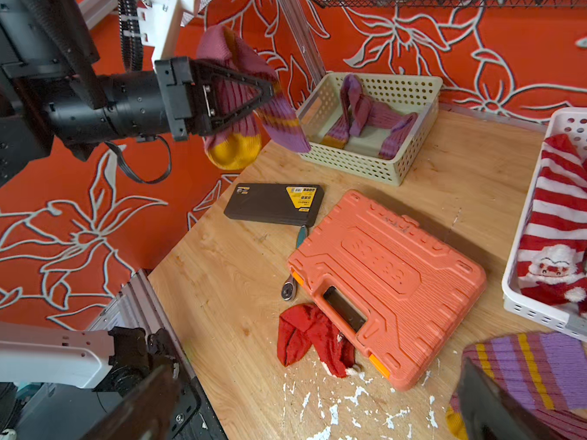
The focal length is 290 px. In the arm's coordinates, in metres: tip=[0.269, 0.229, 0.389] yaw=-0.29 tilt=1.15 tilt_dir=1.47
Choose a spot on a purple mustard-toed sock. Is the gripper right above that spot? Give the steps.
Purple mustard-toed sock: at (237, 148)
Spot straight below the gripper: (429, 436)
Offset right in the image ≈ -0.143 m
Offset up in the image ≈ 0.255 m
Image right, in the arm's axes = (cos(yaw), sin(yaw)) = (cos(-0.29), sin(-0.29)) = (0.958, -0.286)
Image up, in the arm's axes = (-sin(yaw), cos(yaw)) = (0.286, 0.958)
Move = offset right · image right + offset up · image up = -0.143 · (0.958, -0.286) + 0.255 · (0.286, 0.958) = (-0.064, 0.285) m
New position = tip + move = (0.269, 0.229) + (-0.064, 0.285) = (0.205, 0.514) m
Distance to move = √((-0.064)² + 0.285²) = 0.292 m
Lined up (within 0.02 m)? 0.292 ≥ 0.02, so no
